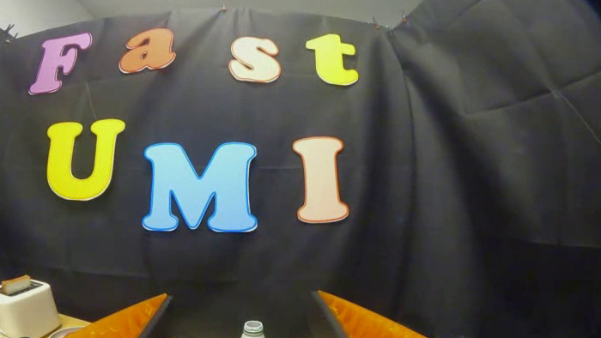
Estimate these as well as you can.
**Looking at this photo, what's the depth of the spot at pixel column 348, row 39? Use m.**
1.017

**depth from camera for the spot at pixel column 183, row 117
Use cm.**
80.1

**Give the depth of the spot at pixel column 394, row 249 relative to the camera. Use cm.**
84.4

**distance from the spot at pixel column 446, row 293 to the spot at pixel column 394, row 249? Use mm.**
249

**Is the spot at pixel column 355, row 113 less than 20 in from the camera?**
Nope.

